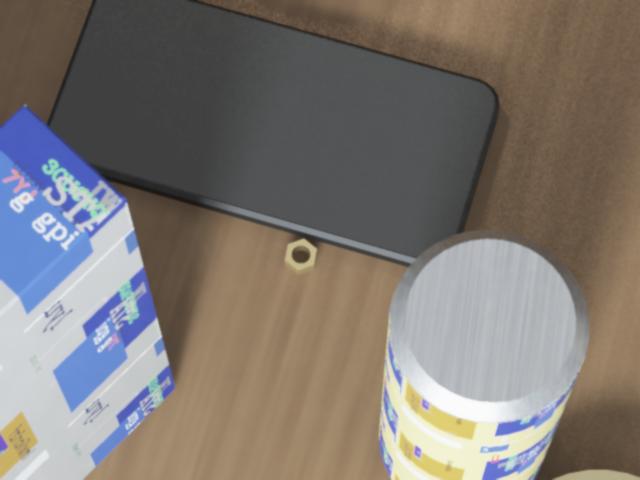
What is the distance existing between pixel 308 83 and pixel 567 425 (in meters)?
0.143

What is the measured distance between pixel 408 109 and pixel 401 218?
0.039 metres

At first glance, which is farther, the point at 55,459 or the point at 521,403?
the point at 55,459

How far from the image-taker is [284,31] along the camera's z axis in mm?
742

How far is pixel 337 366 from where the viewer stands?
28.07 inches

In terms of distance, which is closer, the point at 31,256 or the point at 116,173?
the point at 31,256

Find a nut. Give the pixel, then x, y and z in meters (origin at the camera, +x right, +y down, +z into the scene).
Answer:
(296, 248), at (-0.008, 0.003, 0.723)

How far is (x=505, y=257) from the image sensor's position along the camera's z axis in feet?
1.915

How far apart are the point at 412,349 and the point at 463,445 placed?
1.59 inches

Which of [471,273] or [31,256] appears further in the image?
[471,273]

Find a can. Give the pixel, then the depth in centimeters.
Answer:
[479,359], 57.5 centimeters

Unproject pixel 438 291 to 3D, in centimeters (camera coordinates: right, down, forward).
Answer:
(3.1, 1.4, 58.1)

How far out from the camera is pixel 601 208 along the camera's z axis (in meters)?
0.730

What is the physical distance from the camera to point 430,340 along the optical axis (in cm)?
57.6

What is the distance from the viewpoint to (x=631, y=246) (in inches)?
28.57

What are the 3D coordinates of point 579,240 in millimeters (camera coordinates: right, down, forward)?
(86, 0, 727)

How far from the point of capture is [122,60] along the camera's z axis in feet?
2.425

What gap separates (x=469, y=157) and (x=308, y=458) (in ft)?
0.372

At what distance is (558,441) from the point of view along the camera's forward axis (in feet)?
2.312
